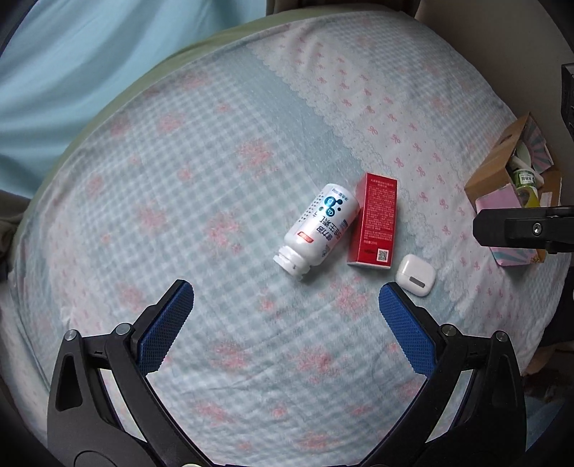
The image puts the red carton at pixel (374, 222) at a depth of 22.8 centimetres.
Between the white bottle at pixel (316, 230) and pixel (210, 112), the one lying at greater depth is pixel (210, 112).
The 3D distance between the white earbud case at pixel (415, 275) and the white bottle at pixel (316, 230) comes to 14.4 centimetres.
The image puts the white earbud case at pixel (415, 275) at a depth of 23.7 centimetres.
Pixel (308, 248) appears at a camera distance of 21.9 centimetres.
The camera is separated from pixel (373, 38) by 34.8 centimetres.
